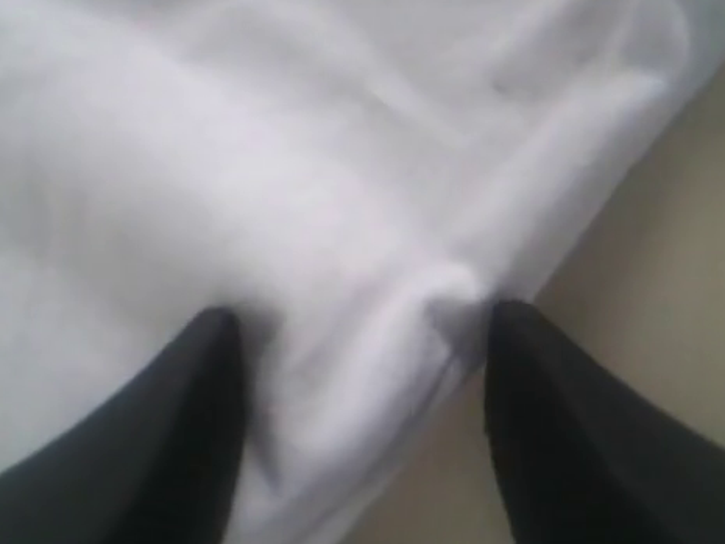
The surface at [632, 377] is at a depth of 12.8 centimeters.
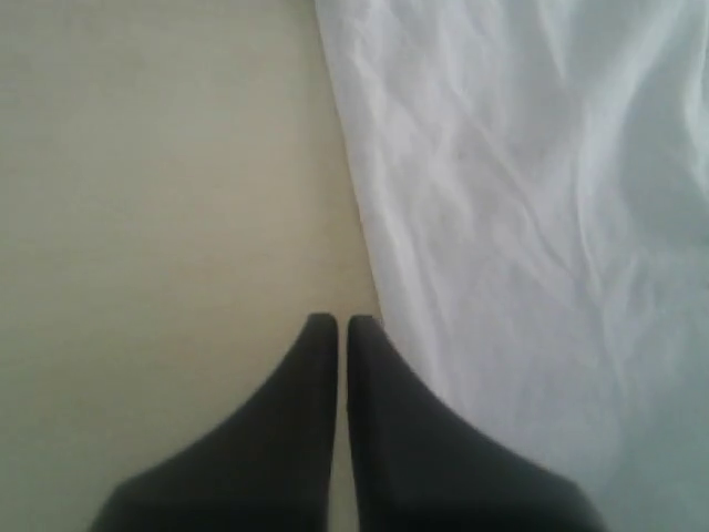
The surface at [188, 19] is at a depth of 18.7 centimeters.
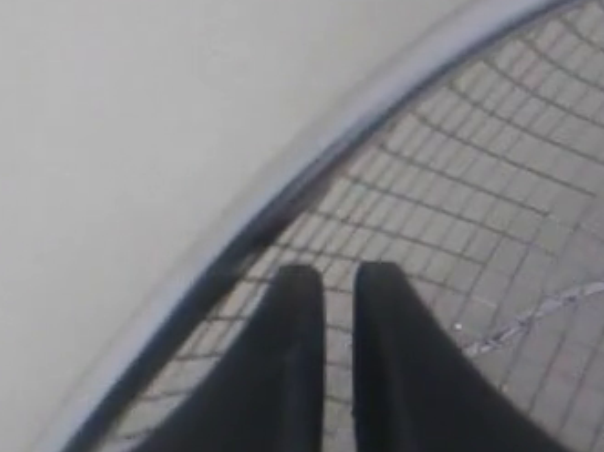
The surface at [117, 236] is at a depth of 17.8 centimeters.
